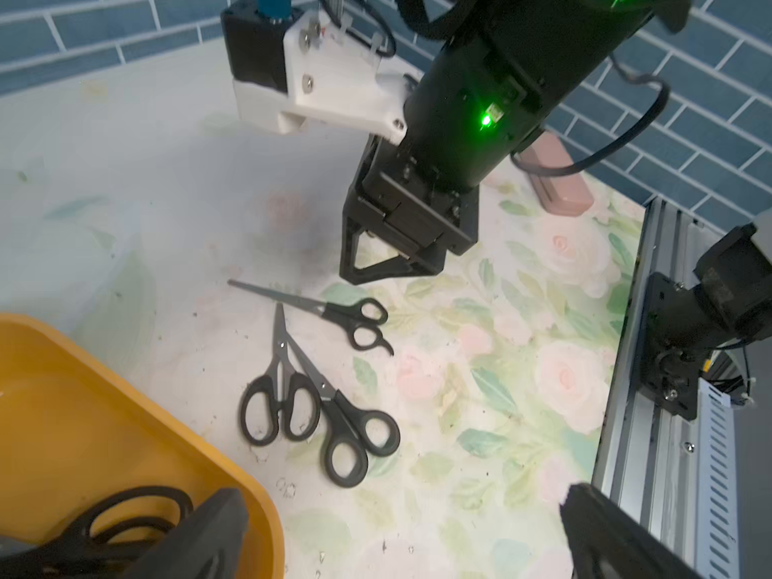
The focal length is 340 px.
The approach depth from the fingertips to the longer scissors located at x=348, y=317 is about 0.219 m.
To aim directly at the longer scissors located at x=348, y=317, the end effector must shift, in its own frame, down.
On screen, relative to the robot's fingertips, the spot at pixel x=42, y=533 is lower.
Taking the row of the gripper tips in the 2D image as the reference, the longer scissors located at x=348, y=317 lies above it.
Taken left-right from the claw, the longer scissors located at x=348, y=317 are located 0.052 m left.
